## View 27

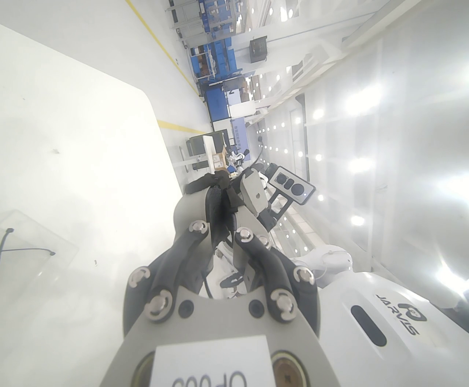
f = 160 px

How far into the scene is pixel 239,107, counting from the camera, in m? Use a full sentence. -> From the viewpoint of this photo, pixel 239,107 is 5.95 meters away.
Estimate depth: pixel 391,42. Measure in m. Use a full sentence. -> The camera sees pixel 391,42 at a depth of 3.24 meters.
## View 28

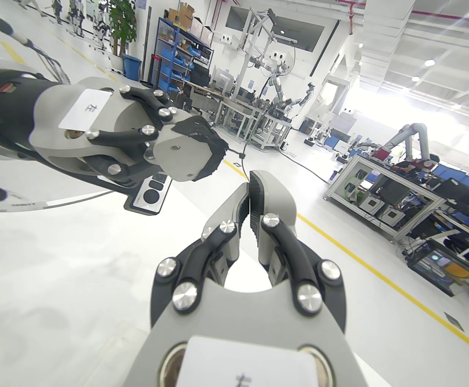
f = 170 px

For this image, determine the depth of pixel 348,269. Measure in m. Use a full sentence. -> From where the picture was taken, pixel 348,269 is about 1.68 meters away.
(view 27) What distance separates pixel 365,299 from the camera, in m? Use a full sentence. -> Pixel 365,299 sits 0.34 meters from the camera.
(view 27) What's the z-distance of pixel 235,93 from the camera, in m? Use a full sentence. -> The camera sees pixel 235,93 at a depth of 5.81 meters.
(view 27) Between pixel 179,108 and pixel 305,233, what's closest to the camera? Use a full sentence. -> Of pixel 179,108 and pixel 305,233, nearest the camera position is pixel 179,108.
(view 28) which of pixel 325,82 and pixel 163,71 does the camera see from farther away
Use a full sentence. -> Comparing pixel 325,82 with pixel 163,71, the object at greater depth is pixel 325,82.
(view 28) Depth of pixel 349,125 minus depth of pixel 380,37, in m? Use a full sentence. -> Along the optical axis, pixel 349,125 is offset behind pixel 380,37 by 1.85 meters.
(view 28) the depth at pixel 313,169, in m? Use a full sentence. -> In camera coordinates, pixel 313,169 has a depth of 4.34 meters.
